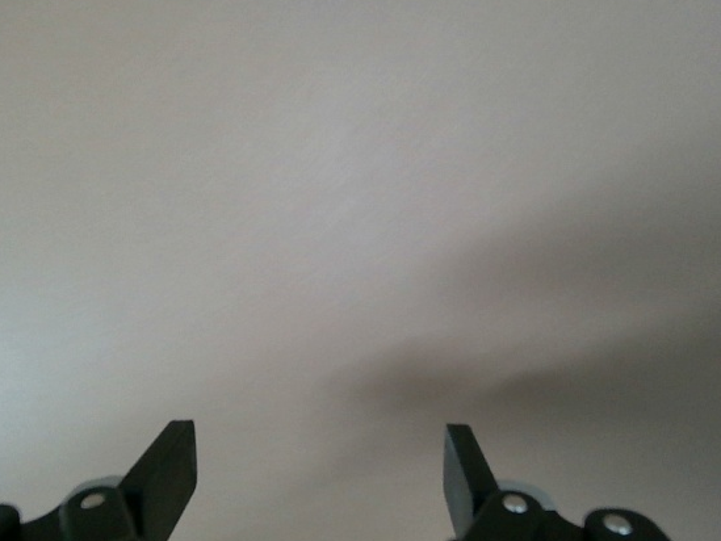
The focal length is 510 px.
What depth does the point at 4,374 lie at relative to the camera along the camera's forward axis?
0.308 m

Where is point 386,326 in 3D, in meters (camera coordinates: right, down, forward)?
(0.012, 0.025, 0.232)

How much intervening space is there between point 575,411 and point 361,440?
0.316ft

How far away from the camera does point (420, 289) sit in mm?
225

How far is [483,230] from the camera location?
0.700 ft

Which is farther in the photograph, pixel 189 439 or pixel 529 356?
pixel 529 356

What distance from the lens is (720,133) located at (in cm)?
18.4

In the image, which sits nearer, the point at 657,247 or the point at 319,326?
the point at 657,247

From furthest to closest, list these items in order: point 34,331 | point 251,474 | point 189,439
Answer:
point 34,331, point 251,474, point 189,439

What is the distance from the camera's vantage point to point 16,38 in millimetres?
272

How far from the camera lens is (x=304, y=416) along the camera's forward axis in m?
0.250

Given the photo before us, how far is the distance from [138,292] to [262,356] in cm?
7.8

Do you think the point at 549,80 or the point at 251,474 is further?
the point at 251,474

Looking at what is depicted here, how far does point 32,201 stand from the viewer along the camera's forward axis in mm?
283

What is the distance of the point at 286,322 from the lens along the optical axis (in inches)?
9.70

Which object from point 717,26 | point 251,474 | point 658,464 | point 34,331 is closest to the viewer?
point 717,26

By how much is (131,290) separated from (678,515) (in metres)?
0.273

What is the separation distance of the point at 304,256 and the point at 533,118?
116mm

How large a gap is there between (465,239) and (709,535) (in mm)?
151

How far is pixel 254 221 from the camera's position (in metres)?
0.245

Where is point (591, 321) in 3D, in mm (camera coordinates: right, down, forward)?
(93, 20, 206)

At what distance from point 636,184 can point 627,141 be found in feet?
0.056

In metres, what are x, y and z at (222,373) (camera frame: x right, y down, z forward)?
(-0.071, 0.053, 0.261)
